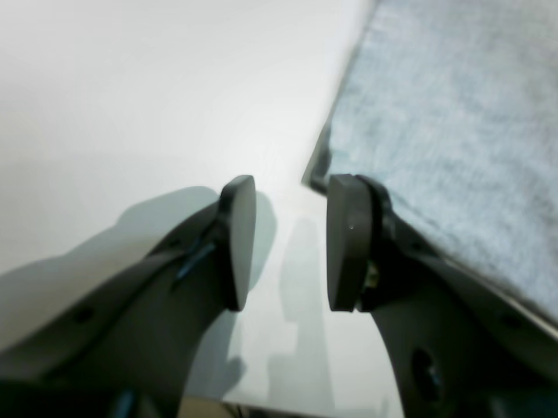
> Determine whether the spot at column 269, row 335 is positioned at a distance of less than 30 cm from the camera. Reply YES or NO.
YES
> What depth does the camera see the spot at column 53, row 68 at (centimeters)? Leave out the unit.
13.6
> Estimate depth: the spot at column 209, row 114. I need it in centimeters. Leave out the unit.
15.8
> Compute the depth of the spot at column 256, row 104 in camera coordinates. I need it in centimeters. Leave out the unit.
16.5
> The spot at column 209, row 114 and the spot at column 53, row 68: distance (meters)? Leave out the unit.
0.063
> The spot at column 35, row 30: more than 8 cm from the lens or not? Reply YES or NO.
YES
